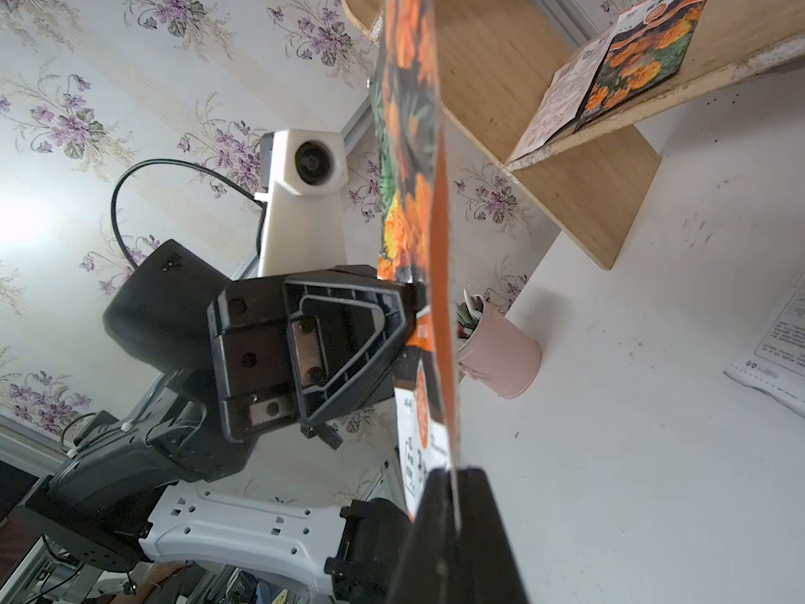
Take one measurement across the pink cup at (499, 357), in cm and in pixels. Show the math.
Actual size ≈ 8.4 cm
Edge pixels: (483, 382), (519, 329)
Size in pixels = sqrt((519 - 483)^2 + (382 - 329)^2) = 64 px
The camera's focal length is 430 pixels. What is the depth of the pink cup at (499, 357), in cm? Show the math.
Depth = focal length * actual size / size in pixels = 430 * 8.4 / 64 = 56.4 cm
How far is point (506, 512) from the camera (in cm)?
49.5
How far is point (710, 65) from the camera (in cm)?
30.1
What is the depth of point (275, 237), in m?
0.21
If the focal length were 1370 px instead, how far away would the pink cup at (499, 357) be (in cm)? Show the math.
Depth = focal length * actual size / size in pixels = 1370 * 8.4 / 64 = 179.8 cm
